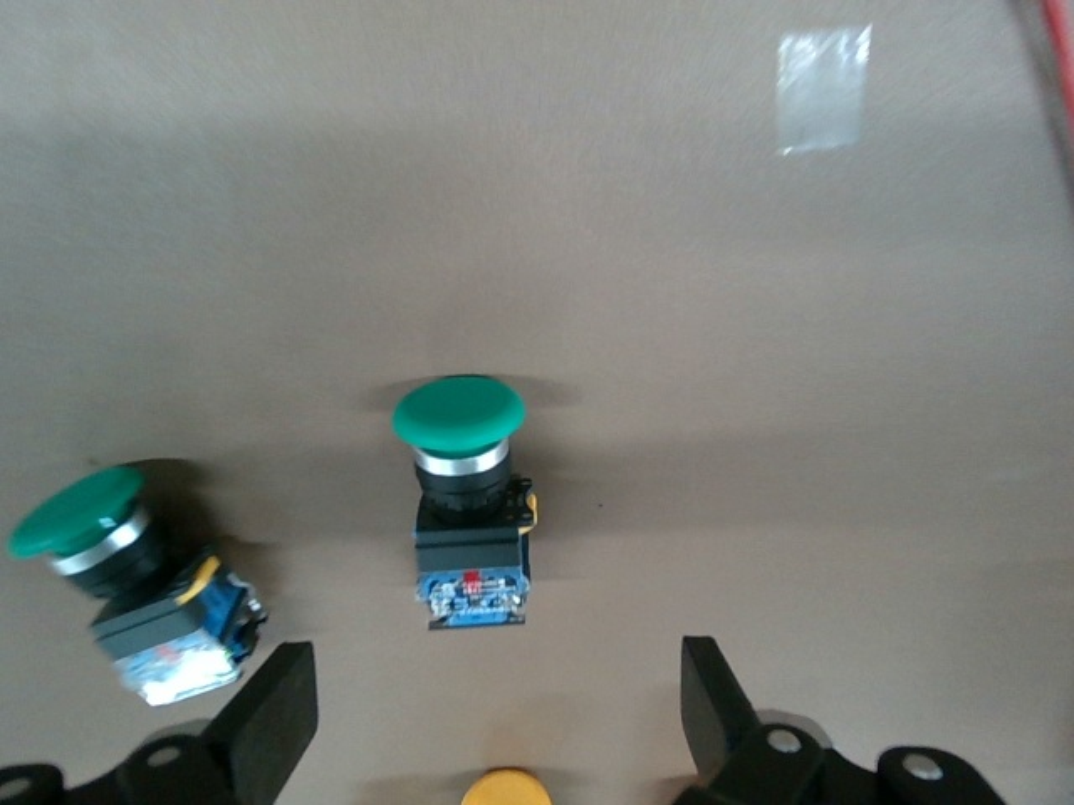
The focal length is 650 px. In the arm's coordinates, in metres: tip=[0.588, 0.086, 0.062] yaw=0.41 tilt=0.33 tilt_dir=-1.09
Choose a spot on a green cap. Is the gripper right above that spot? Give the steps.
Green cap: pixel (79, 515)
Spot straight below the gripper: (505, 557)
Error right in the image ~ -0.128 m
Error up in the image ~ 0.017 m
Image right, in the arm's axes = (cos(yaw), sin(yaw)) = (cos(0.41), sin(0.41)) = (0.917, 0.399)
Image up, in the arm's axes = (-sin(yaw), cos(yaw)) = (-0.399, 0.917)
Move = error right * image right + error up * image up = -0.128 * (0.917, 0.399) + 0.017 * (-0.399, 0.917) = (-0.124, -0.035) m
Target = tip + move = (0.588, 0.086) + (-0.124, -0.035) = (0.464, 0.051) m
Distance to move = sqrt((-0.124)**2 + (-0.035)**2) = 0.129 m
Lined up (within 0.02 m)? 0.129 >= 0.02, so no
